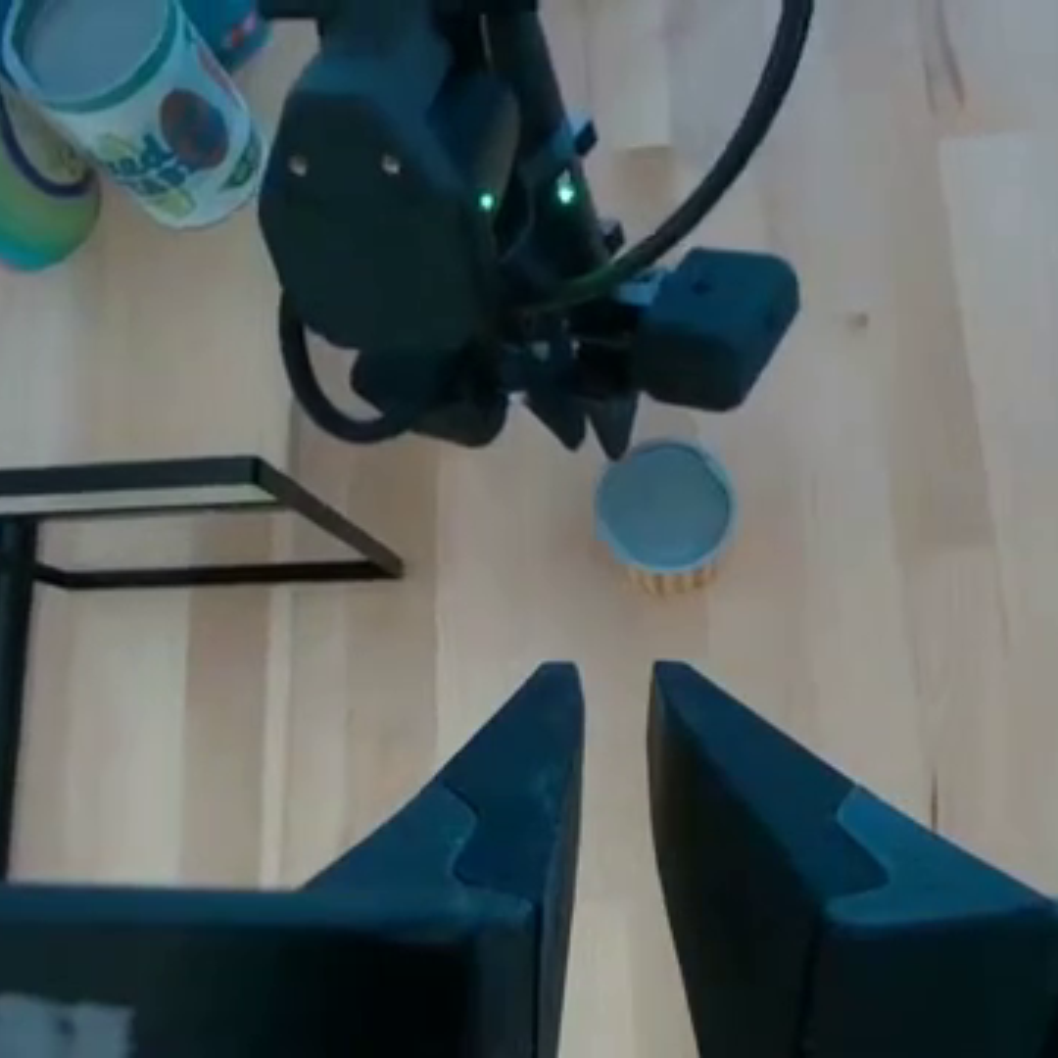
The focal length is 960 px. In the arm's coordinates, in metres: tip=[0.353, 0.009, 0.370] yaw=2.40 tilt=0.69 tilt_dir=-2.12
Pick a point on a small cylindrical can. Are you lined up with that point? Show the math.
Small cylindrical can: at (113, 63)
Going straight down, the gripper lands at: (670, 825)
Error right in the image ≈ -0.178 m
Error up in the image ≈ 0.251 m
Image right, in the arm's axes = (cos(yaw), sin(yaw)) = (cos(2.40), sin(2.40)) = (-0.737, 0.675)
Image up, in the arm's axes = (-sin(yaw), cos(yaw)) = (-0.675, -0.737)
Move = error right × image right + error up × image up = -0.178 × (-0.737, 0.675) + 0.251 × (-0.675, -0.737) = (-0.038, -0.305) m
New position = tip + move = (0.353, 0.009) + (-0.038, -0.305) = (0.315, -0.296) m
Distance to move = √((-0.038)² + (-0.305)²) = 0.307 m
Lined up (within 0.02 m)? 0.307 ≥ 0.02, so no
